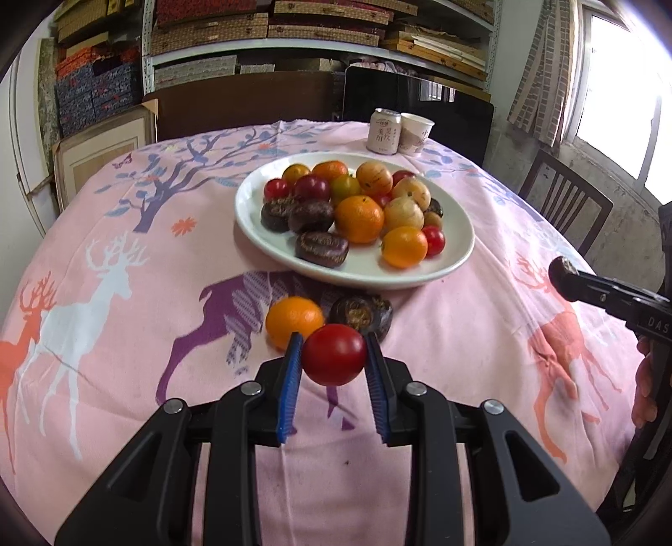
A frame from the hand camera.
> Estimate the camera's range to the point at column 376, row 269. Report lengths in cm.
Around 22.4 cm.
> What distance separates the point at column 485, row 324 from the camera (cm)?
It's 19.9 cm away.
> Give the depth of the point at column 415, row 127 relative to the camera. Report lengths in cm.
Roughly 43.9 cm.
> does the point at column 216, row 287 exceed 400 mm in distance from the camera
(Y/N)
N.
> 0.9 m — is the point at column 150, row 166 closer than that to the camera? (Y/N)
Y.
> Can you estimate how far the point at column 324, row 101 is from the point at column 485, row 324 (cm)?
roughly 120.7 cm
